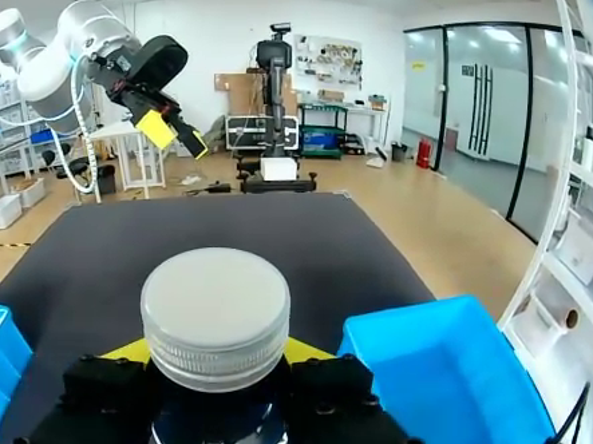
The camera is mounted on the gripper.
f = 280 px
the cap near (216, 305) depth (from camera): 2.7in
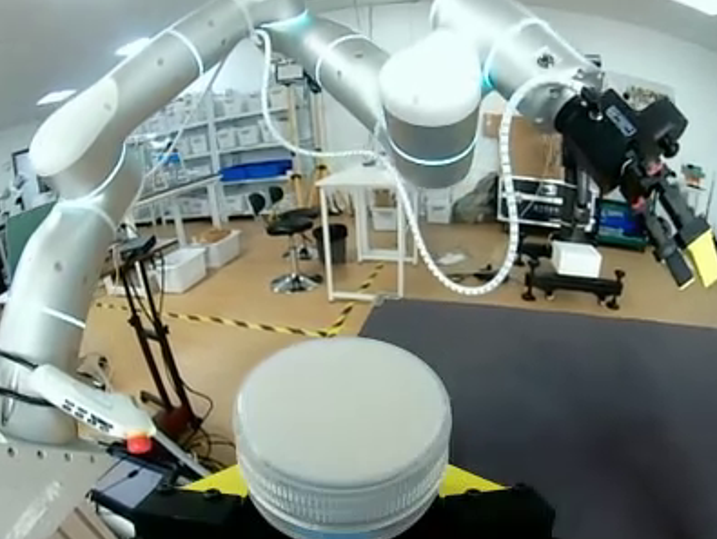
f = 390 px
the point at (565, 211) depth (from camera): 88.8in
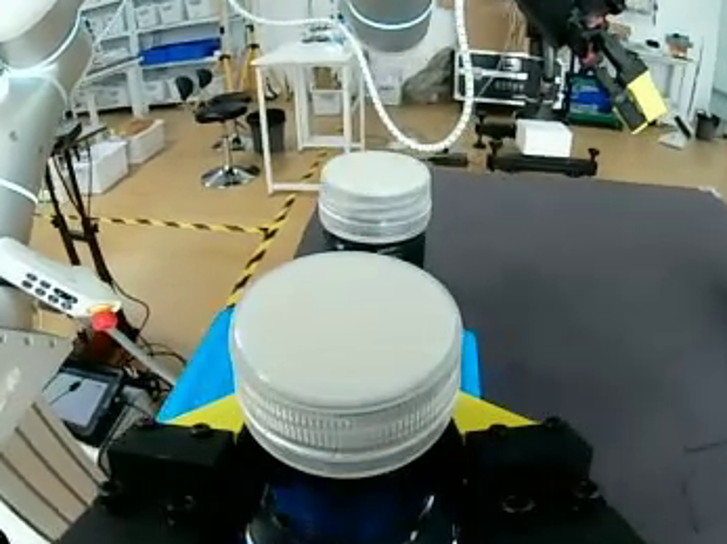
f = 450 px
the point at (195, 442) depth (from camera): 3.2in
